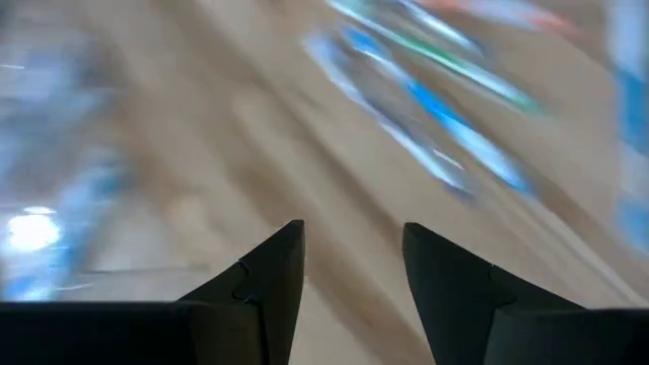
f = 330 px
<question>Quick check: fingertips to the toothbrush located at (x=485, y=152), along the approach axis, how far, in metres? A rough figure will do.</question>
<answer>0.14 m.</answer>
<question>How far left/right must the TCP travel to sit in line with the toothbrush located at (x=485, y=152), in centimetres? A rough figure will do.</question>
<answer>Right 11 cm.</answer>
